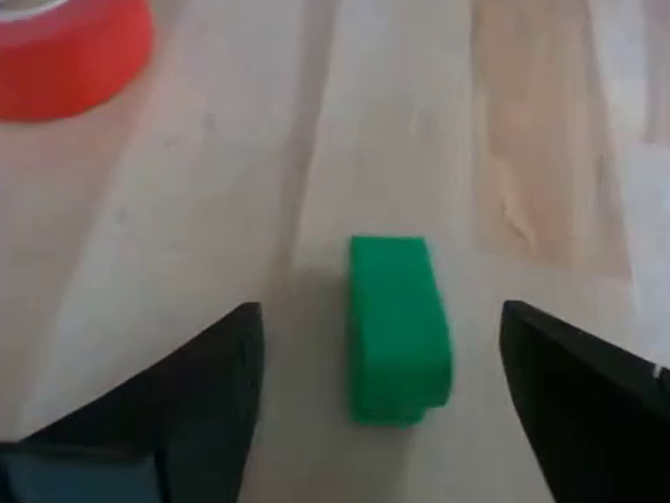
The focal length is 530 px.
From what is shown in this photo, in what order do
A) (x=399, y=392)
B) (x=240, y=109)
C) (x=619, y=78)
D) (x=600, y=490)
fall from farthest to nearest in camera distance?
(x=619, y=78) > (x=240, y=109) > (x=399, y=392) > (x=600, y=490)

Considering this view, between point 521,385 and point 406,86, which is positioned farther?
point 406,86

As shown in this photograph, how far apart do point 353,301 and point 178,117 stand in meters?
0.072

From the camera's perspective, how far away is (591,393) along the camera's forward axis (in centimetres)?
7.7

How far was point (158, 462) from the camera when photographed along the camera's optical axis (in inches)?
2.26

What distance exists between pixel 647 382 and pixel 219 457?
0.200 ft

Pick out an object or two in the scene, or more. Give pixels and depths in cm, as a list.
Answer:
- red tape roll (2, 22): 11.6 cm

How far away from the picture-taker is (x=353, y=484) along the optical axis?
0.341 feet

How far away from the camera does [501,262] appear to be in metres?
0.131

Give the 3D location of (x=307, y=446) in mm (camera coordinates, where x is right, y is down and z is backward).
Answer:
(-5, 38, -106)

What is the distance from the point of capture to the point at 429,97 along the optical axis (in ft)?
0.506

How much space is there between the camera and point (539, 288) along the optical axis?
0.423 ft

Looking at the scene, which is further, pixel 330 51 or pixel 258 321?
pixel 330 51

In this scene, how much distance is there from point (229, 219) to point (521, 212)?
7.5cm

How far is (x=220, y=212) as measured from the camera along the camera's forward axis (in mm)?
128

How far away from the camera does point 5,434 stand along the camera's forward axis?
100mm

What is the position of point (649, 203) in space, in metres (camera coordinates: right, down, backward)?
(0.087, -0.013, -0.146)

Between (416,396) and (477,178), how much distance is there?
2.69 inches
